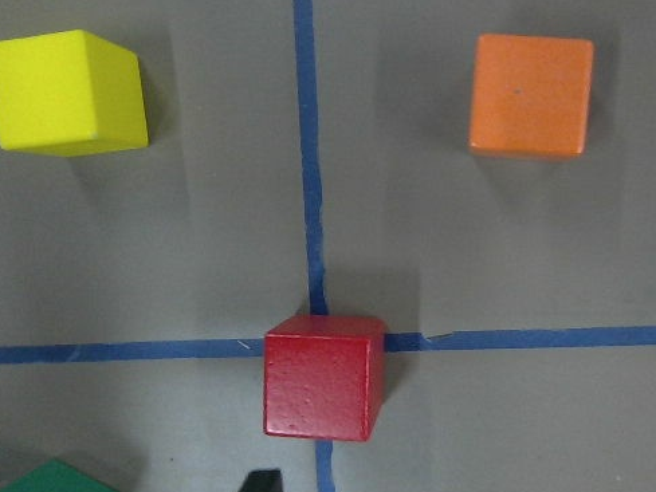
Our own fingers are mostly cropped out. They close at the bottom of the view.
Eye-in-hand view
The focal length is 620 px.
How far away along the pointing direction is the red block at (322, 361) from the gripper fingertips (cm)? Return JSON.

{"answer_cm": 11.8}

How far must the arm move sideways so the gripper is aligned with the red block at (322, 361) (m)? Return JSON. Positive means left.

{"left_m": 0.058}

